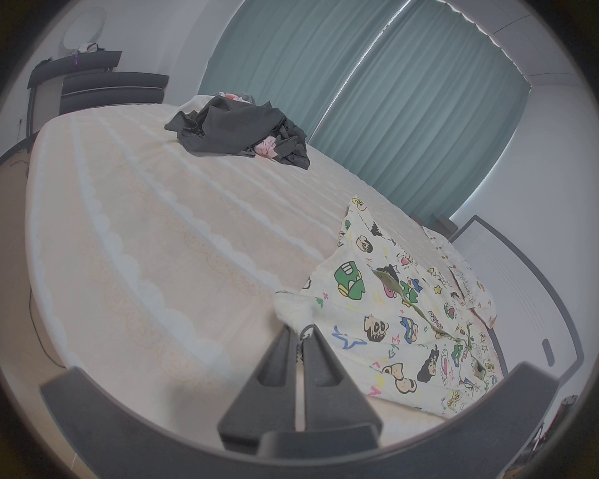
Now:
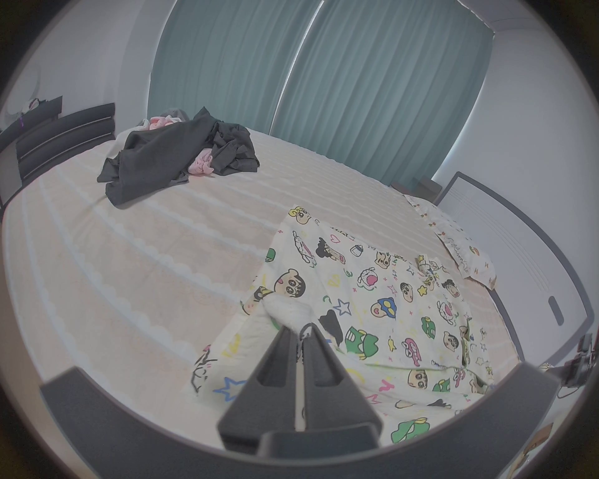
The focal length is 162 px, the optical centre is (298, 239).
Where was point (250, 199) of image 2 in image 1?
[307, 187]
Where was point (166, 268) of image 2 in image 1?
[246, 211]
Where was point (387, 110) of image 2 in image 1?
[420, 146]
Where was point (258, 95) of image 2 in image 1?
[305, 106]
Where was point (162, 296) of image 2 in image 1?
[243, 230]
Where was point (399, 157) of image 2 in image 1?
[422, 192]
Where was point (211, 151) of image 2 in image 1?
[274, 139]
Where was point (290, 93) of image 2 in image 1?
[336, 111]
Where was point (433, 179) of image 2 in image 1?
[451, 218]
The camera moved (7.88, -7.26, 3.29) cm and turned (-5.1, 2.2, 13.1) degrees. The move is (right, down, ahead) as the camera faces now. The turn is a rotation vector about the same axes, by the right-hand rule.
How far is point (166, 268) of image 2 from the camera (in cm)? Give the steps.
Same point in image 1: (246, 211)
Lens distortion: too large to triangulate
Depth by eye ≈ 16.4 cm
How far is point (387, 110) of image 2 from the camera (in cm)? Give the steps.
Same point in image 1: (420, 146)
Lens distortion: too large to triangulate
Depth by eye ≈ 105.0 cm
